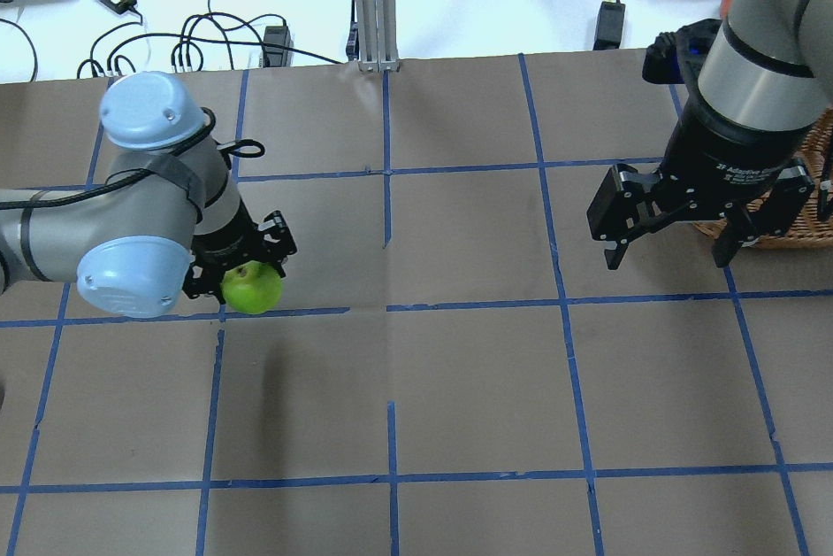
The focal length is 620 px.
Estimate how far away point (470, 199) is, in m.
0.951
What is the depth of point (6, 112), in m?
1.088
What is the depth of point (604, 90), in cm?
103.1
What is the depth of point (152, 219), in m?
0.489
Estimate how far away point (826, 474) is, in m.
0.761
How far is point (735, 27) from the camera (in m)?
0.347
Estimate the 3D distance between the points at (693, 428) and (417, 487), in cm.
36.3
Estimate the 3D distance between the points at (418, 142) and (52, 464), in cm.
71.2
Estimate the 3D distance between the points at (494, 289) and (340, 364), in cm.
24.5
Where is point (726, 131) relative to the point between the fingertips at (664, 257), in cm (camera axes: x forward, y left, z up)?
-15.5, 3.4, 6.2
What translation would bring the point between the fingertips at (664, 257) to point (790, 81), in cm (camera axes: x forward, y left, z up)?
-19.8, 2.3, 7.7
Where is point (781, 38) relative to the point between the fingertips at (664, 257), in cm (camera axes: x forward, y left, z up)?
-21.2, 3.8, 9.4
